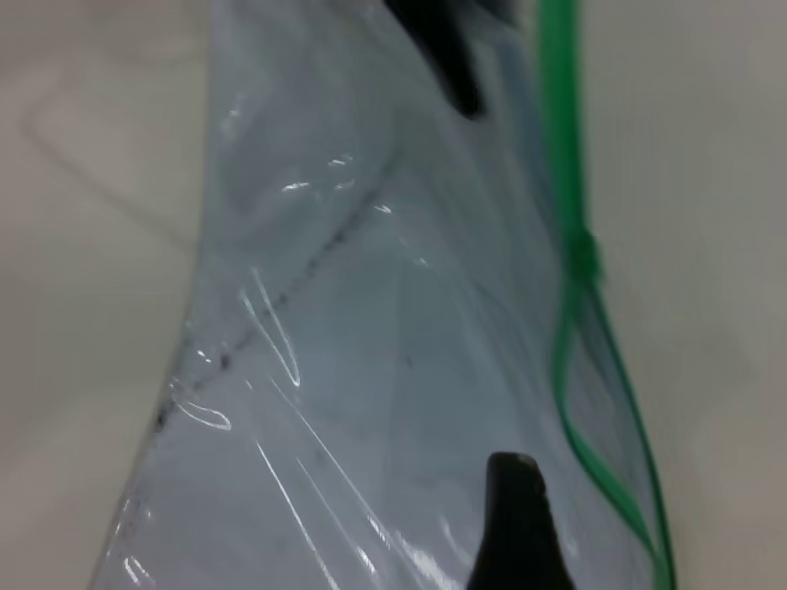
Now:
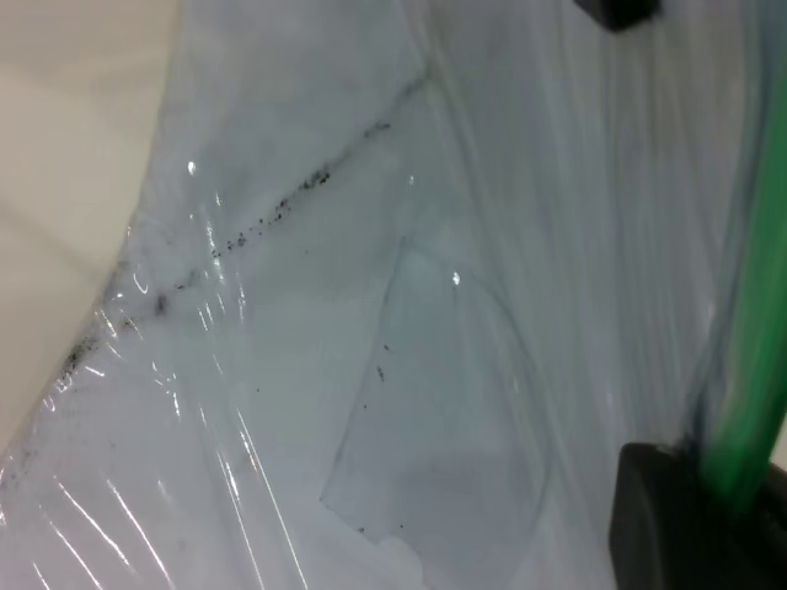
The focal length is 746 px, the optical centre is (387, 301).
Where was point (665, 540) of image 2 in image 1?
on the gripper
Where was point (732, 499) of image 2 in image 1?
on the gripper
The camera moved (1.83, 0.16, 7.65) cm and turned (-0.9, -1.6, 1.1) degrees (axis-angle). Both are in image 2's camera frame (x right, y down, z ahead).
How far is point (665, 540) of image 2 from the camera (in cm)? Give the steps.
In image 1: it moves with the camera, so can't triangulate
Depth ≈ 10.6 cm
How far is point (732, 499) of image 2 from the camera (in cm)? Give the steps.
In image 1: it moves with the camera, so can't triangulate
Depth ≈ 10.5 cm
